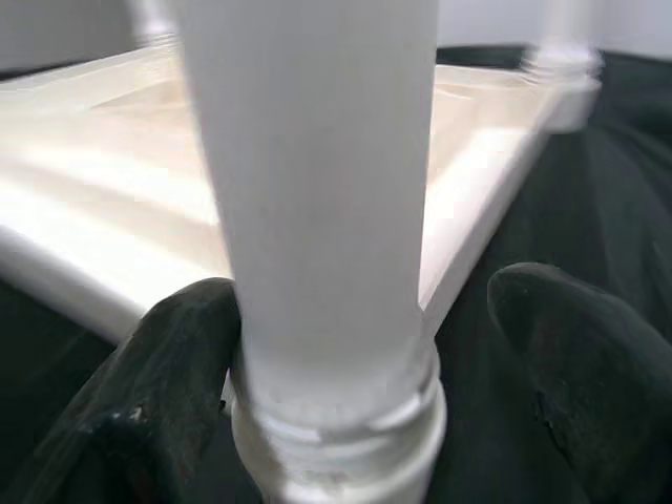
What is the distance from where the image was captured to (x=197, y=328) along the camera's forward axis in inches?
2.65

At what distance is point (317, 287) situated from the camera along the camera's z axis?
0.059 m

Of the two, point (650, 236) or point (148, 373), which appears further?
point (650, 236)

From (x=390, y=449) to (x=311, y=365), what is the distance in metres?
0.019

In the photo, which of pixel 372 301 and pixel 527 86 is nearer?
pixel 372 301

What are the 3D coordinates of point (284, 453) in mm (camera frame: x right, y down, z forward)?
(-8, 34, 70)

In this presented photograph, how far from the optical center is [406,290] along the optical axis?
65 millimetres

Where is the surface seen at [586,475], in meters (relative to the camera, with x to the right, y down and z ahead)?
(0.039, 0.036, 0.066)

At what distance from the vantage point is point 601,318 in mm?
66

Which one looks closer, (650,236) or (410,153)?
(410,153)

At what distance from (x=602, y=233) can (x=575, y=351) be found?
0.601ft

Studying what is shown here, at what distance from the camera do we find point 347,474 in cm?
6.6

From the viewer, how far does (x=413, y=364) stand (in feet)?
0.228

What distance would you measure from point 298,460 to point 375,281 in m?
0.033

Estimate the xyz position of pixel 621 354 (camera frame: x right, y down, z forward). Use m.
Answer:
(0.042, 0.016, 0.062)

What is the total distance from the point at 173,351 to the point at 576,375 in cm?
6.3

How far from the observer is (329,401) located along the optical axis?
6.6 cm

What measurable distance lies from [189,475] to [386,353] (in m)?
0.032

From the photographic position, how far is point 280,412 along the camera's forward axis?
2.72 inches

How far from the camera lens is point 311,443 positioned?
2.65 inches

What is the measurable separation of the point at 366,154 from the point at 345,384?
36 millimetres
